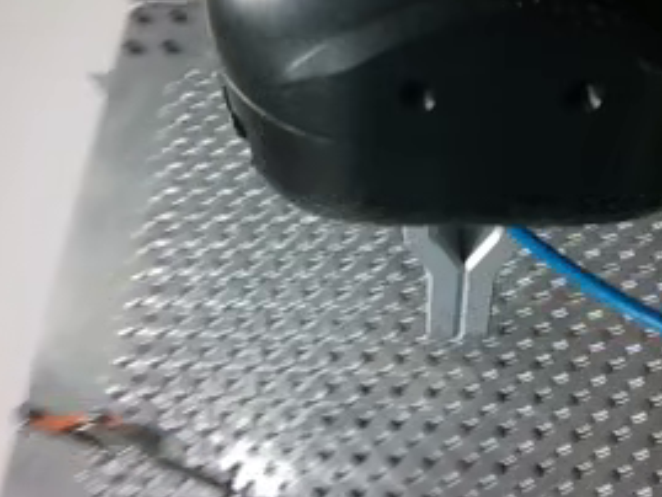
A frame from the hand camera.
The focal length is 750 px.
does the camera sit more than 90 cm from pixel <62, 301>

no

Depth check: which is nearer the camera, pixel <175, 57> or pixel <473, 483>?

pixel <473, 483>

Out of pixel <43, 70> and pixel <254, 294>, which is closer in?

pixel <254, 294>

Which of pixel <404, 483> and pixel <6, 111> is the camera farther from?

pixel <6, 111>

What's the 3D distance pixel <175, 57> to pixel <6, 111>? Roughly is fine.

about 15 cm

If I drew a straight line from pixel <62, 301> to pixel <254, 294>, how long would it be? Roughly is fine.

about 13 cm

